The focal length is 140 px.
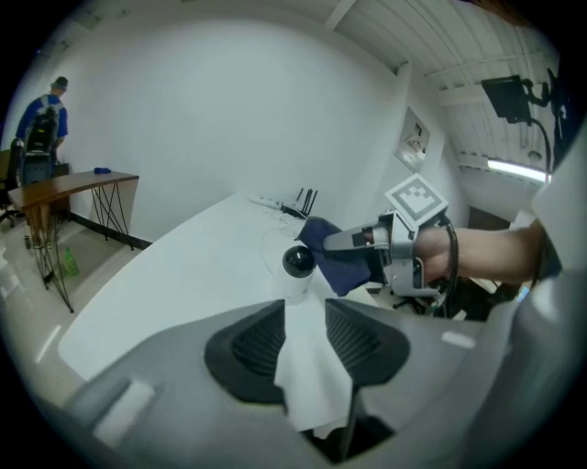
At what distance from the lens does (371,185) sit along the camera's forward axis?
1090 mm

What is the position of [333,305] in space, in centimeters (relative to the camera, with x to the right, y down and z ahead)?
(2.8, 5.8, 10.0)

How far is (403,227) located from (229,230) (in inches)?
18.75

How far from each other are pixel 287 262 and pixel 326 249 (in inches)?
2.76

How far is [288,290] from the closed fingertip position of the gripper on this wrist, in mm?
139

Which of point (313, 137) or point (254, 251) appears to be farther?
point (313, 137)

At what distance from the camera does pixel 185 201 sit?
0.905 metres

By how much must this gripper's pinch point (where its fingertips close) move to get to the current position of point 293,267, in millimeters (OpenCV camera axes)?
(-15, 7, 122)

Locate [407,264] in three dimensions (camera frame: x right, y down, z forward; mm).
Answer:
(134, 39, 141)

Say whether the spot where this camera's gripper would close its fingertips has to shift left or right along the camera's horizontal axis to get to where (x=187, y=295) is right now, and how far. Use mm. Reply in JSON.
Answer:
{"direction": "left", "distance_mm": 188}

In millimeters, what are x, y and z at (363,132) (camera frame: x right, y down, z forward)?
(580, -894, 997)

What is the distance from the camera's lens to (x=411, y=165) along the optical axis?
1.018 meters

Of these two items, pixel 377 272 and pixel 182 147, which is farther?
pixel 182 147

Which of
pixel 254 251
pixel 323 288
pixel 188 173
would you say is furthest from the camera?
pixel 188 173

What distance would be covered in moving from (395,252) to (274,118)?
1143mm

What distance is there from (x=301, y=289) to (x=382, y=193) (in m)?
1.188

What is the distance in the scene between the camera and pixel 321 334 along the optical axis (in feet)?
0.653

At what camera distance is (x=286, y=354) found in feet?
0.505

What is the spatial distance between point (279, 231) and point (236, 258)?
11.53 inches

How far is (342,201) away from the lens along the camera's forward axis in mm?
1231

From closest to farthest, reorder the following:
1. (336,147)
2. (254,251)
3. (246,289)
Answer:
(246,289) < (254,251) < (336,147)

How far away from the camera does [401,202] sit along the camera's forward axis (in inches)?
5.90

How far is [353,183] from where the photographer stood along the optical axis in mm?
1178

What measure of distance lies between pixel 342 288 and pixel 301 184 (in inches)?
40.02

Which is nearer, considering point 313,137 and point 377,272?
point 377,272

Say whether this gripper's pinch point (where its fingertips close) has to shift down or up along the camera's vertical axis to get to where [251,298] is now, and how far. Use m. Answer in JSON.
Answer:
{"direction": "down", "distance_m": 0.066}

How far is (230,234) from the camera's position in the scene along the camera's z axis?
16.62 inches
